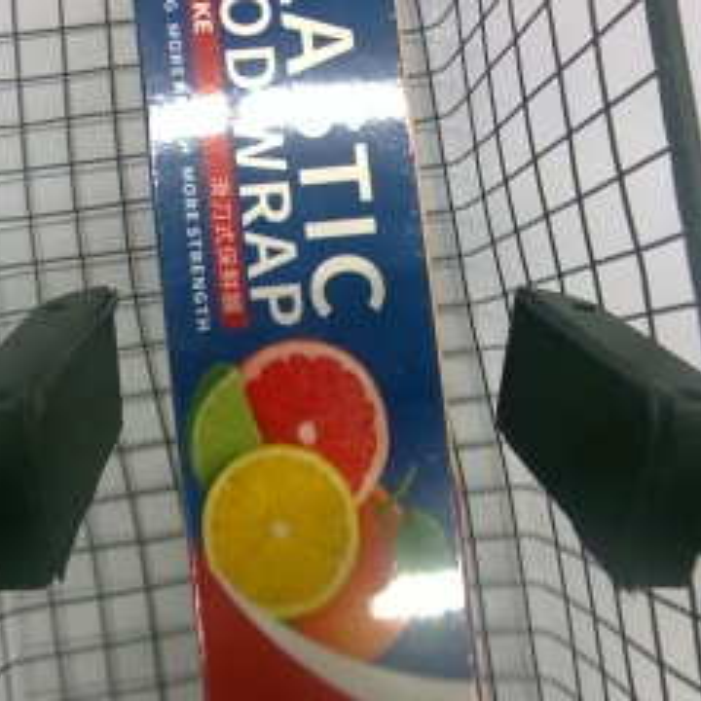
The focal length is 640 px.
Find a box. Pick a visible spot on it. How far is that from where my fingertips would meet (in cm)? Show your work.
Where the fingertips would meet: at (297, 323), depth ≈ 10.8 cm
Box: at (322, 509), depth ≈ 11.7 cm
Ahead = object depth - fingertip depth = 11.7 - 10.8 = 0.9 cm
Right of the fingertips ≈ 0.5 cm
Down from the fingertips ≈ 3.4 cm
Straight-line distance = sqrt(ahead^2 + right^2 + down^2) = sqrt(0.9^2 + 0.5^2 + 3.4^2) = 3.6 cm
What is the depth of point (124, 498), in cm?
17.1
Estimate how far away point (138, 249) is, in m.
0.173
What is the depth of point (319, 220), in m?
0.120
